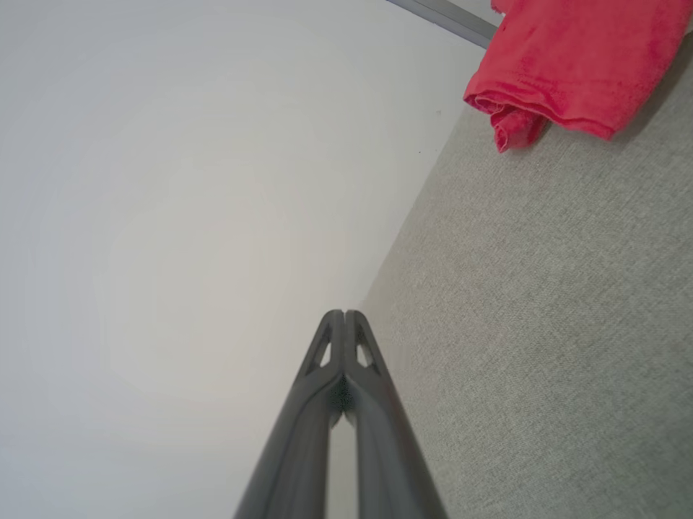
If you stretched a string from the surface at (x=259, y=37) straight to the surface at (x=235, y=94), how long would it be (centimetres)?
Approx. 8.3 centimetres
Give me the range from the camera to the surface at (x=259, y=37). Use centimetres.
Approx. 51.5 centimetres
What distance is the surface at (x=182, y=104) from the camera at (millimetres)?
Approx. 538 millimetres
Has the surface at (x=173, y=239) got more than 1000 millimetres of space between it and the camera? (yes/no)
No
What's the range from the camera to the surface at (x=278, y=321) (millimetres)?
Approx. 725 millimetres
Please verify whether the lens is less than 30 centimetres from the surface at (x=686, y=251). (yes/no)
Yes
